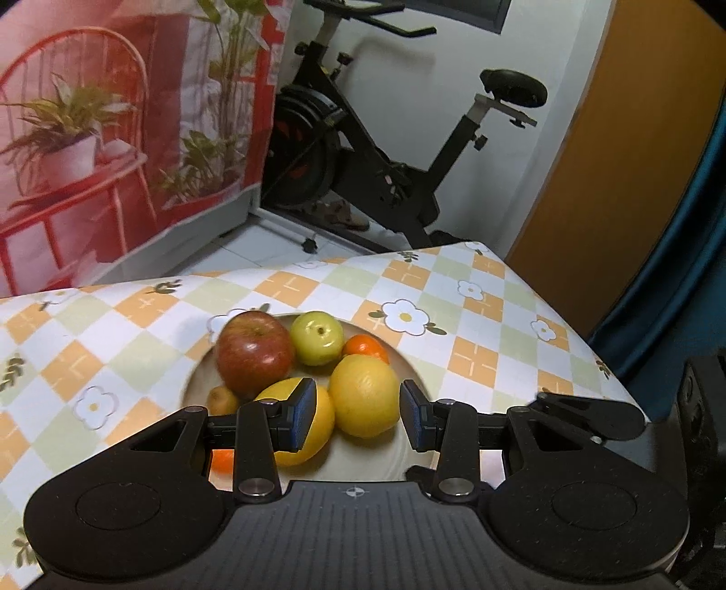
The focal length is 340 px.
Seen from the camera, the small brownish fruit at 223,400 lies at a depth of nine inches.
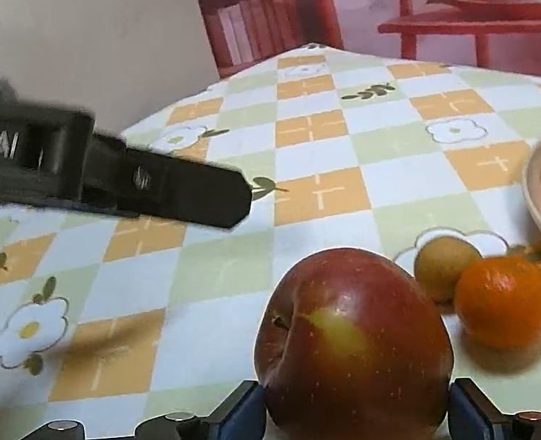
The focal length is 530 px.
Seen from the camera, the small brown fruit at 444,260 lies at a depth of eight inches.
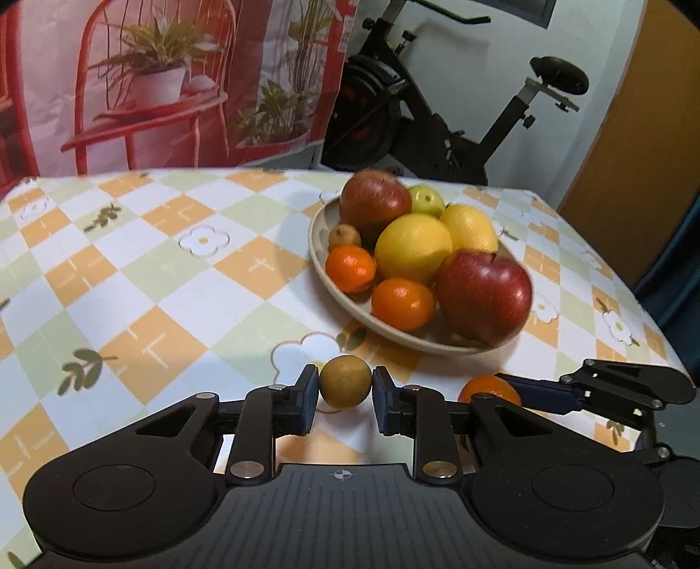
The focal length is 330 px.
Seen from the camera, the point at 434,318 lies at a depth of nine inches.
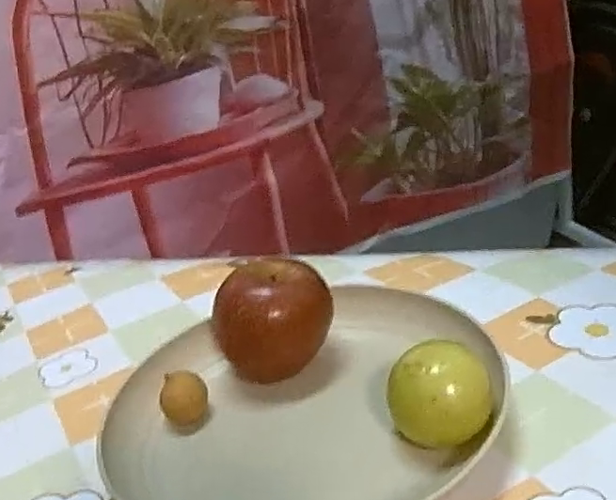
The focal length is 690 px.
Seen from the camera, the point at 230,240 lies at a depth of forty-two inches.
